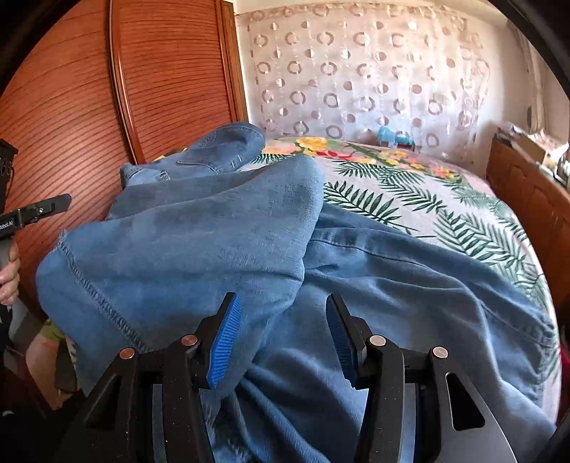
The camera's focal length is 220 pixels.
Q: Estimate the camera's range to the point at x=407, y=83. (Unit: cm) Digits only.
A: 121.8
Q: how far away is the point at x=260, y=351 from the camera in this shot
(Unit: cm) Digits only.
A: 13.5
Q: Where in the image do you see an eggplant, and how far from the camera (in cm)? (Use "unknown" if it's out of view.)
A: unknown
